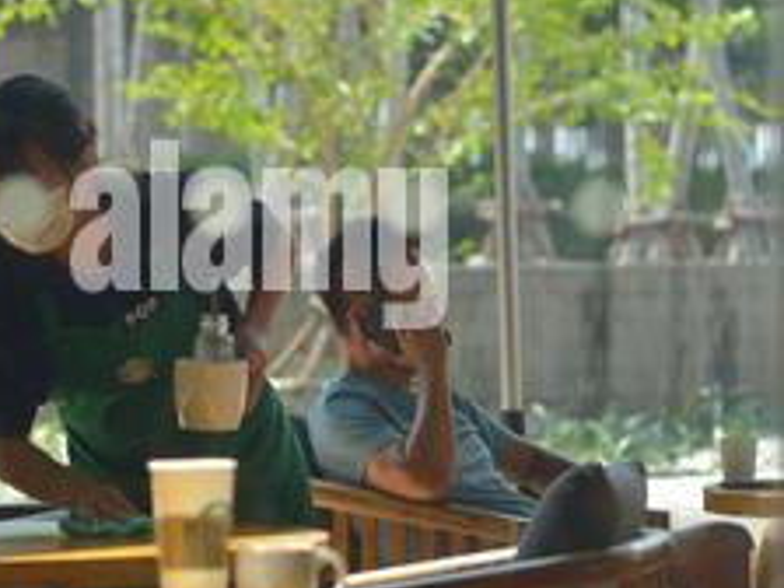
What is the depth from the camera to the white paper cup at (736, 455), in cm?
1188.0
